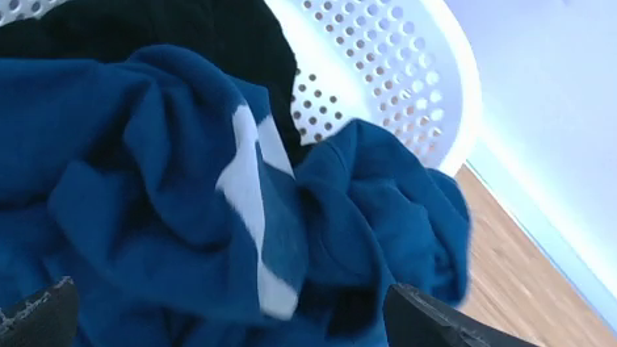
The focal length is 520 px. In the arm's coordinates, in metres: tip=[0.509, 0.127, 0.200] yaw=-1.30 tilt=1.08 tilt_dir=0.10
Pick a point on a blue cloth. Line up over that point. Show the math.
Blue cloth: pixel (233, 271)
Where the gripper would land: (210, 301)
Gap right in the picture ≈ 0.006 m
Gap up in the picture ≈ 0.010 m
Picture right, in the arm's axes = (cos(yaw), sin(yaw)) = (cos(-1.30), sin(-1.30)) = (0.267, -0.964)
Picture up, in the arm's axes = (-sin(yaw), cos(yaw)) = (0.964, 0.267)
Move = gap right × picture right + gap up × picture up = 0.006 × (0.267, -0.964) + 0.010 × (0.964, 0.267) = (0.011, -0.003) m
Target = tip + move = (0.509, 0.127) + (0.011, -0.003) = (0.520, 0.124) m
Distance to move = √(0.011² + (-0.003)²) = 0.011 m
Lined up before the move (within 0.02 m)? 0.011 < 0.02, so yes
